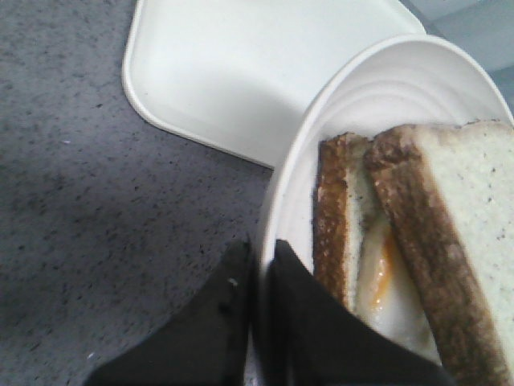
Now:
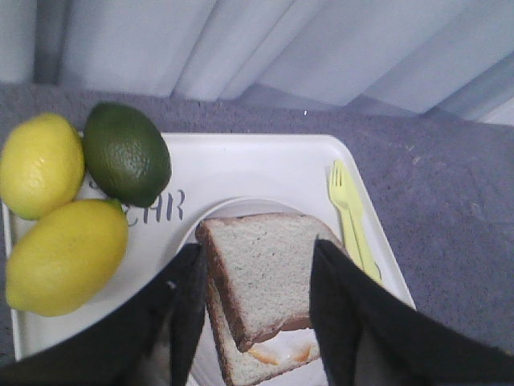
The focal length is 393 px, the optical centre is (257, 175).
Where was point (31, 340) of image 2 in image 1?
out of view
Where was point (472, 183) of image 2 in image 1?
hidden
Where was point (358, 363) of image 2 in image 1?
on the gripper
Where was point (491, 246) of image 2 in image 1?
hidden
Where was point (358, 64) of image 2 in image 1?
out of view
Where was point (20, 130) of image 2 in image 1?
out of view
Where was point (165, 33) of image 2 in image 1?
out of view
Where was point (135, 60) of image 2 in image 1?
out of view
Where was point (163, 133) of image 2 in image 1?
out of view
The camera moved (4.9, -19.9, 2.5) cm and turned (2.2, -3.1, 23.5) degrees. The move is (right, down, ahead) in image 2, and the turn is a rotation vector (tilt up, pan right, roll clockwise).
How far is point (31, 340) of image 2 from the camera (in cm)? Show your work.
Match in image 1: out of view, so can't triangulate
Estimated depth: about 26.6 cm
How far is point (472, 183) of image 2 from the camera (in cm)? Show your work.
Match in image 1: hidden, so can't triangulate
Estimated depth: about 63.9 cm
